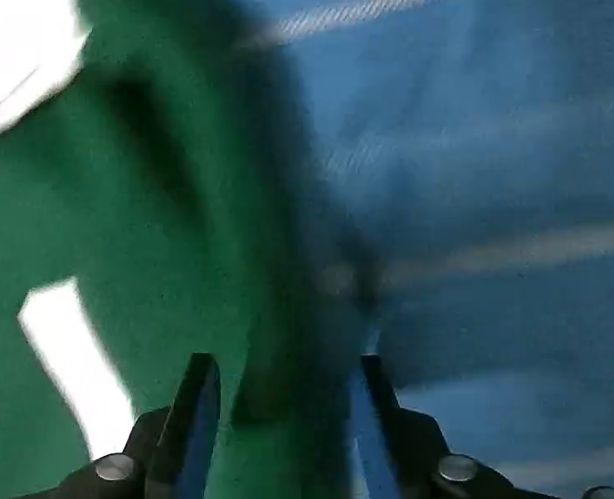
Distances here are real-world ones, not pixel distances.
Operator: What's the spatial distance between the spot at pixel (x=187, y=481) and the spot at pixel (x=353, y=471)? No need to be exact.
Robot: 71 millimeters
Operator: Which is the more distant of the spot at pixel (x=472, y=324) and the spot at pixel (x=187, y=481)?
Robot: the spot at pixel (x=472, y=324)
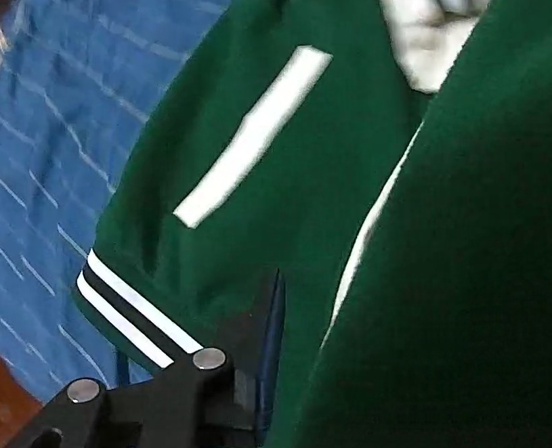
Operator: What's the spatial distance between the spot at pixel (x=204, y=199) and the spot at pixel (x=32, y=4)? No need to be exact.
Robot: 546 millimeters
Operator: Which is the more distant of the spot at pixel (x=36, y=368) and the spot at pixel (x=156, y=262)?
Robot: the spot at pixel (x=36, y=368)
